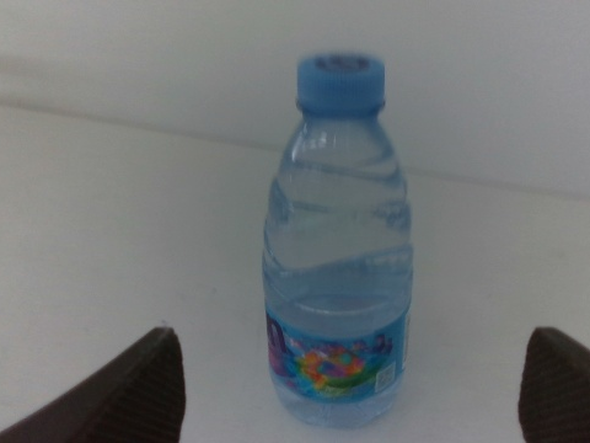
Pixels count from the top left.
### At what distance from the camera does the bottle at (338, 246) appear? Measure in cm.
20.6 cm, roughly.

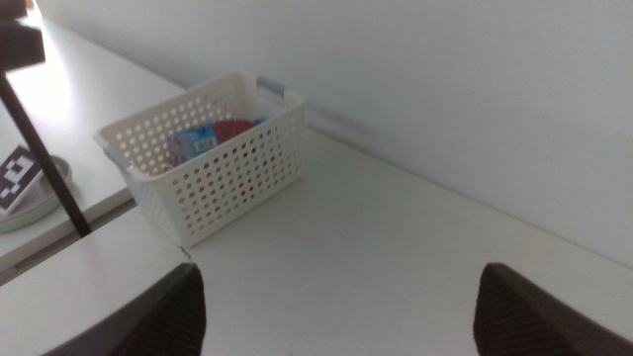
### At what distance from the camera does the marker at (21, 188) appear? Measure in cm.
72.8 cm, roughly.

